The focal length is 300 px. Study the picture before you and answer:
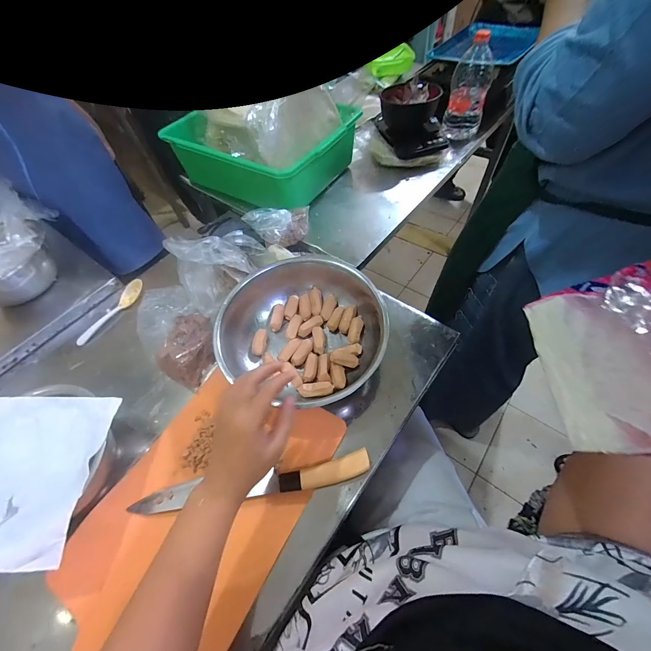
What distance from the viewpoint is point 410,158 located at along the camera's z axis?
72.3cm

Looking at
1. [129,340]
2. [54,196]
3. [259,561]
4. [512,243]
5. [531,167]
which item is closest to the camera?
[259,561]

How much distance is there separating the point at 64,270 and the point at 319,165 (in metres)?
0.575

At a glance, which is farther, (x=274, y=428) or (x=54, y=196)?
(x=54, y=196)

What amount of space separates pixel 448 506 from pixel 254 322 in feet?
1.459

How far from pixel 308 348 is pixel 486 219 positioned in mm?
404

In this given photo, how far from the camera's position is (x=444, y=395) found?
3.759 ft

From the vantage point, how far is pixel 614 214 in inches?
14.06

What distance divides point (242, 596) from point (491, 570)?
287mm

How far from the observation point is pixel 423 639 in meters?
0.185

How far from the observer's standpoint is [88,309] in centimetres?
59.7

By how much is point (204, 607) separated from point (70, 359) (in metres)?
0.489

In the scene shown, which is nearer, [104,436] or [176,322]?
[104,436]

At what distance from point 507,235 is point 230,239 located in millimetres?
468

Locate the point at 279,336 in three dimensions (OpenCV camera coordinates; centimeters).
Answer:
(-8.2, 2.0, 53.9)

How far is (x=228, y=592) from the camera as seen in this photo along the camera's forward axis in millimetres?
346

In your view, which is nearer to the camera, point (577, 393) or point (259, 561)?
point (577, 393)

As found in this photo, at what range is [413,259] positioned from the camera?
1.607 m

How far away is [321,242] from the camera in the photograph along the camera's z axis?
2.069 ft

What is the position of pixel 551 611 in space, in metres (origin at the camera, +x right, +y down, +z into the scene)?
(0.140, 0.178, 0.187)

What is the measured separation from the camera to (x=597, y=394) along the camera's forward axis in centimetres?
17.1

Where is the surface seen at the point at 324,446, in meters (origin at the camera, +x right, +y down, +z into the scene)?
(-0.002, 0.175, 0.435)

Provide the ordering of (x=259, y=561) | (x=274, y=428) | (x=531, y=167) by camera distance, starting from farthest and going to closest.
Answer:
(x=531, y=167)
(x=259, y=561)
(x=274, y=428)
